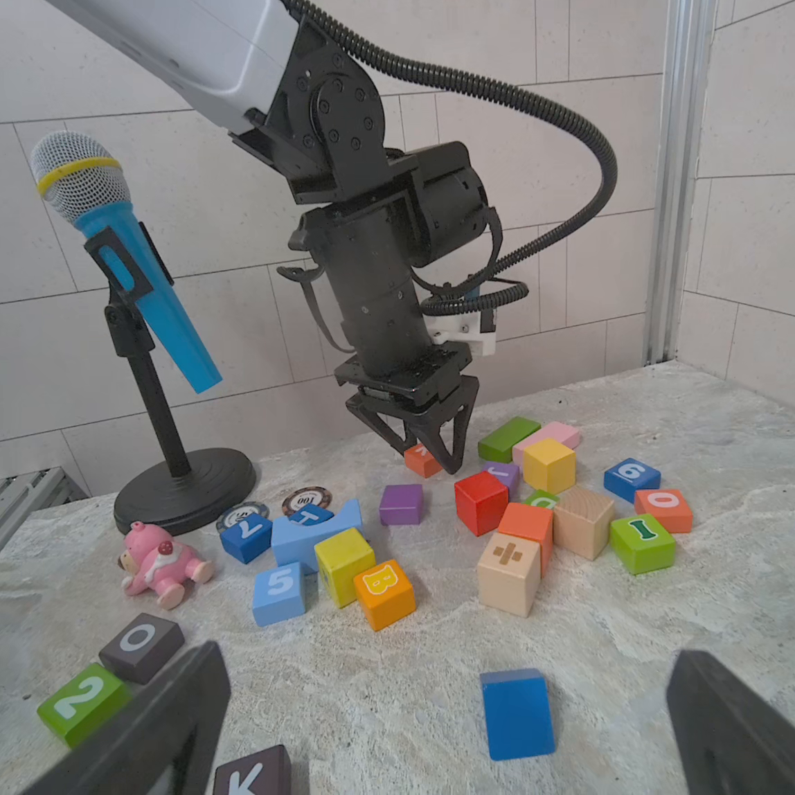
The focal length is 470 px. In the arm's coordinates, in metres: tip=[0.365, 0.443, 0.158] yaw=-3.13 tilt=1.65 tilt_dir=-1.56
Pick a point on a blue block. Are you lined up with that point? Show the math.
Blue block: pixel (518, 718)
Where the gripper would land if lowered vertically: below the image
Offset right in the image ≈ 0.022 m
Offset up in the image ≈ 0.084 m
Image right, in the arm's axes = (cos(yaw), sin(yaw)) = (cos(-3.13), sin(-3.13)) = (-1.000, -0.012)
Image up, in the arm's axes = (-sin(yaw), cos(yaw)) = (0.012, -1.000)
Move = offset right * image right + offset up * image up = 0.022 * (-1.000, -0.012) + 0.084 * (0.012, -1.000) = (-0.021, -0.084) m
New position = tip + move = (0.365, 0.443) + (-0.021, -0.084) = (0.344, 0.359) m
Length of the move = sqrt((-0.021)^2 + (-0.084)^2) = 0.087 m
Lined up (within 0.02 m)? 0.087 >= 0.02, so no
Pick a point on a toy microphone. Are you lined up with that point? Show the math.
Toy microphone: pixel (79, 176)
Where the gripper would land if lowered vertically: below the image
Offset right in the image ≈ -0.239 m
Offset up in the image ≈ 0.272 m
Image right, in the arm's axes = (cos(yaw), sin(yaw)) = (cos(-3.13), sin(-3.13)) = (-1.000, -0.012)
Image up, in the arm's axes = (-sin(yaw), cos(yaw)) = (0.012, -1.000)
Move = offset right * image right + offset up * image up = -0.239 * (-1.000, -0.012) + 0.272 * (0.012, -1.000) = (0.242, -0.269) m
New position = tip + move = (0.365, 0.443) + (0.242, -0.269) = (0.607, 0.174) m
Length of the move = sqrt(0.242^2 + (-0.269)^2) = 0.362 m
Lined up (within 0.02 m)? 0.362 >= 0.02, so no
